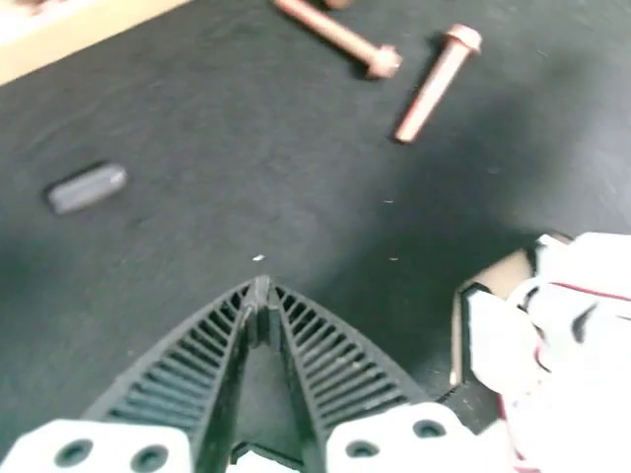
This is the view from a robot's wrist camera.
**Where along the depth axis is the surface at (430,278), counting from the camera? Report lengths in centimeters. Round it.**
27 centimeters

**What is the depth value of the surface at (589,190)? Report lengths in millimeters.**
280 millimeters

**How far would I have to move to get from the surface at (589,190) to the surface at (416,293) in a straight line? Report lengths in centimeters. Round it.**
13 centimeters

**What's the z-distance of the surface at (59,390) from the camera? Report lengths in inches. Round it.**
10 inches

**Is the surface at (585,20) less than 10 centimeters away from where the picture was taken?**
no

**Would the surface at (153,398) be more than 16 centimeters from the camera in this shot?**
no

